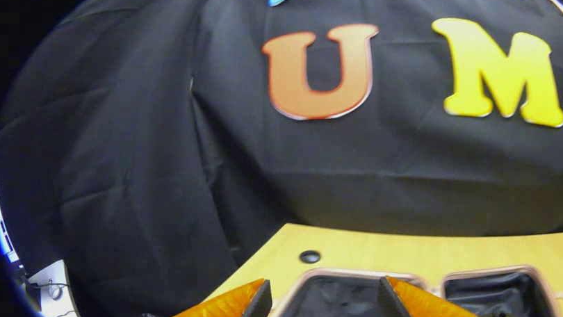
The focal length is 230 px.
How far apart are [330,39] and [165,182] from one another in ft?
2.074

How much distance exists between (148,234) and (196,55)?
0.659 meters

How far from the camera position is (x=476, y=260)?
28.4cm

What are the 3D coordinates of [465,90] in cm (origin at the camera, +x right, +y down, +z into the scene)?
(36.1, -18.3, 31.8)

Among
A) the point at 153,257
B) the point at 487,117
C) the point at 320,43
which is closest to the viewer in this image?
the point at 487,117

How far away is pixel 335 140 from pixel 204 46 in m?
0.564

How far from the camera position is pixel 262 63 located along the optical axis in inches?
22.08

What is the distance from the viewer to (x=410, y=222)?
431mm

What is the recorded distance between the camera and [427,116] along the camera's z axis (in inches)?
14.67

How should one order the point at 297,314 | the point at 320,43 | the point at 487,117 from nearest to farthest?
the point at 297,314, the point at 487,117, the point at 320,43

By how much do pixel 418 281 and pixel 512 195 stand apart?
338 mm

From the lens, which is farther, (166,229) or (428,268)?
(166,229)

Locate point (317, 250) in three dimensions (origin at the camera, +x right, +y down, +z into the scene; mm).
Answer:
(76, 241, 463)

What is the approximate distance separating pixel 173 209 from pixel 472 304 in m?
0.797

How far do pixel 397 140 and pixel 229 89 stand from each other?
477mm

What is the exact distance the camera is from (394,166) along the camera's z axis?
0.426m

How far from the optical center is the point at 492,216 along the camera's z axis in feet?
1.033

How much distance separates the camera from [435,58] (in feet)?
1.125

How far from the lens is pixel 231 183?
0.670 meters

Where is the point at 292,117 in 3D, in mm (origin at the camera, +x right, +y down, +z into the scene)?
(23, -114, 535)

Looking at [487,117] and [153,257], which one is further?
[153,257]

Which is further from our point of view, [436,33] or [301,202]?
[301,202]

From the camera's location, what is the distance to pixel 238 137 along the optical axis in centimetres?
61.4
